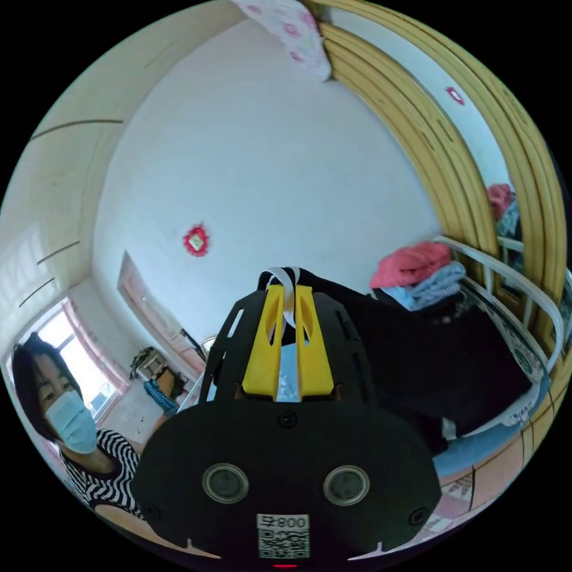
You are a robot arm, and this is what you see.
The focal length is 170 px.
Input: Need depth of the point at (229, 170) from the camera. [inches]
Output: 33.1
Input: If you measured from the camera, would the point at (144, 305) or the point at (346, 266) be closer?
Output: point at (346, 266)
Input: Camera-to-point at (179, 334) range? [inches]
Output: 69.9
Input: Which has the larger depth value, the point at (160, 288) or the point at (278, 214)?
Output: point at (160, 288)
